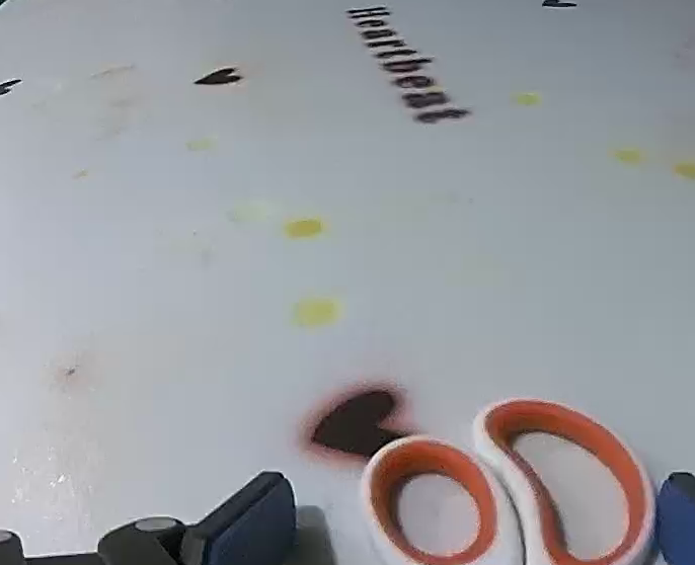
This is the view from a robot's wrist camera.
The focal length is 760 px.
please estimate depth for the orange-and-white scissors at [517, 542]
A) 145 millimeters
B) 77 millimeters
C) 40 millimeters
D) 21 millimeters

A

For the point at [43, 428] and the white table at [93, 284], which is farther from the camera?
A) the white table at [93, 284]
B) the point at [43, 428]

A

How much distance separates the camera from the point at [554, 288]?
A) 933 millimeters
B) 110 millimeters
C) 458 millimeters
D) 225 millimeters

D

